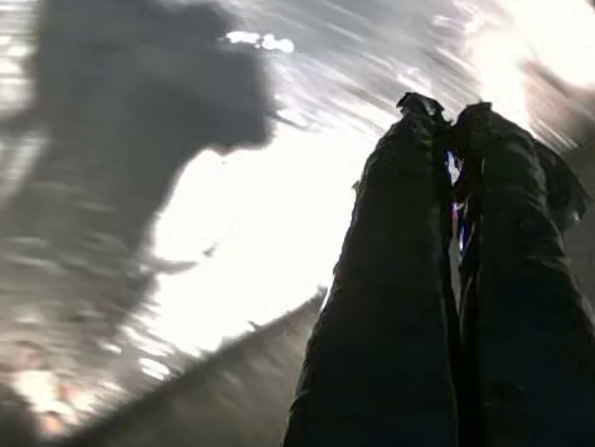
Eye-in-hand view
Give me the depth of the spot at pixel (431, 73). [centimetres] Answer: ~52.1 centimetres
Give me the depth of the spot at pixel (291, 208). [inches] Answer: ~20.5 inches
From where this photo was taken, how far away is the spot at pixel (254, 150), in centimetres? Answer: ~51.4 centimetres
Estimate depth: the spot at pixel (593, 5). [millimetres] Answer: ~507 millimetres
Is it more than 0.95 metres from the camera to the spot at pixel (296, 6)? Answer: no
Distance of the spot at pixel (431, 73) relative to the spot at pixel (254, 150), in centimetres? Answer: ~12.4 centimetres
